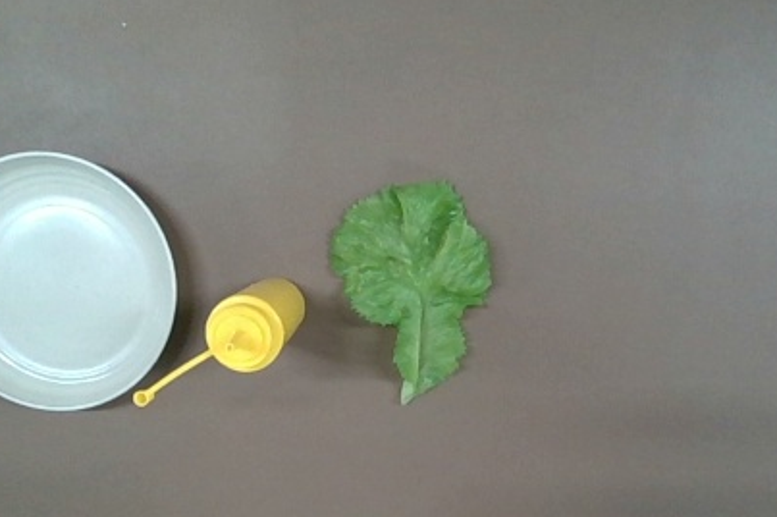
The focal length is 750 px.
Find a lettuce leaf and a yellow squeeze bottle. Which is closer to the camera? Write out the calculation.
Lettuce leaf: at (409, 257), depth ≈ 56.6 cm
Yellow squeeze bottle: at (251, 325), depth ≈ 43.9 cm
Depths: 43.9 < 56.6
Answer: yellow squeeze bottle
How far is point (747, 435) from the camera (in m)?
0.597
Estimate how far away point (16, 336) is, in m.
0.593
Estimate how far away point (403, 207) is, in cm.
56.0
